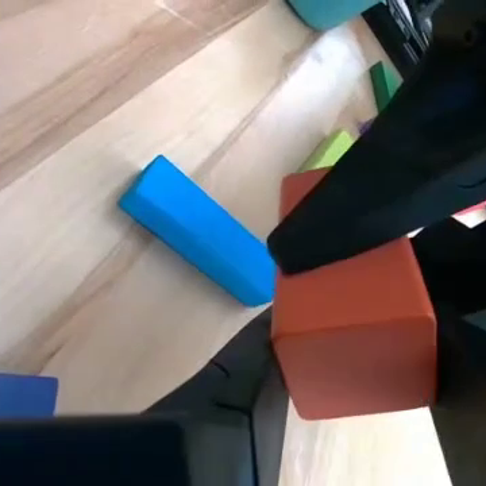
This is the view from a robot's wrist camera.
[request] Do you know how wide the orange-red block at [353, 331] is? In inches, please. Answer in JSON.
[reply] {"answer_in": 1.1}
